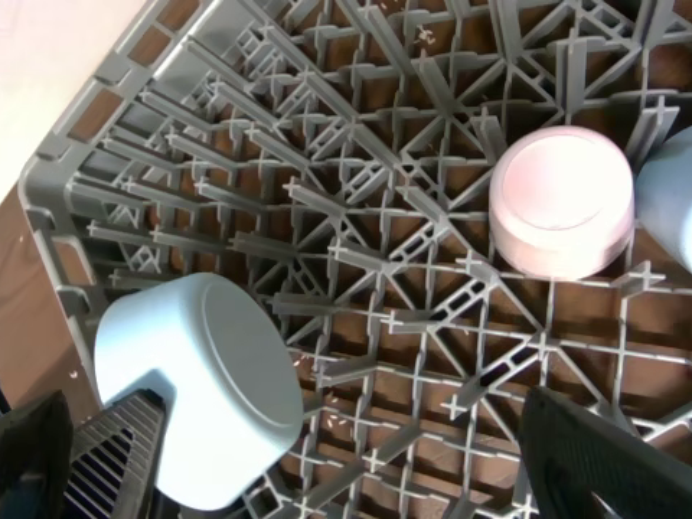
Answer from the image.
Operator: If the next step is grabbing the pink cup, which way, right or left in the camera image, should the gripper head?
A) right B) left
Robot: A)
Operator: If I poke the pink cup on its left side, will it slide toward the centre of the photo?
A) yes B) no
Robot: B)
